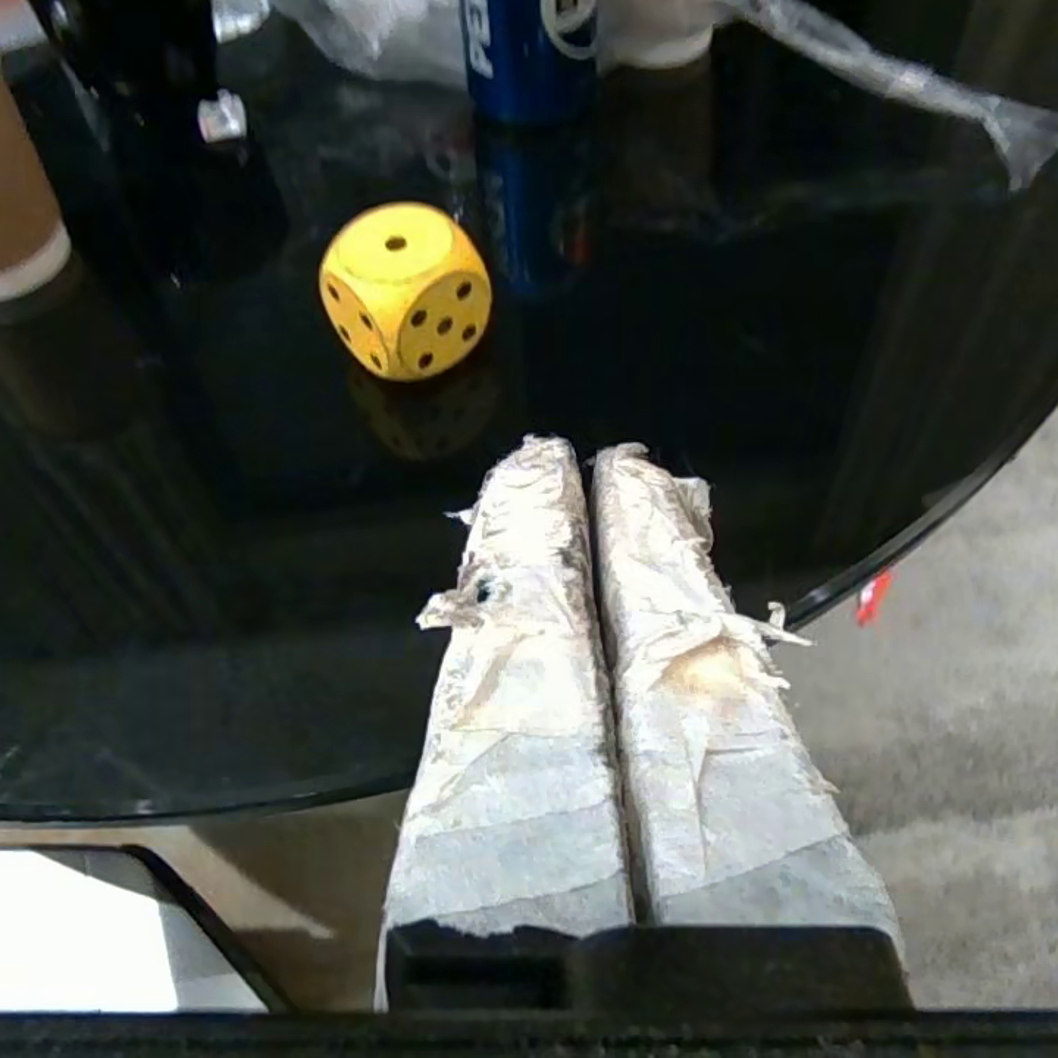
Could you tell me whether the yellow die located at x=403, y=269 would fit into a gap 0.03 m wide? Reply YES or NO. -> NO
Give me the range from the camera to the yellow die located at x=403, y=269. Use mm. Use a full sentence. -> The distance between the lens and the yellow die located at x=403, y=269 is 342 mm.
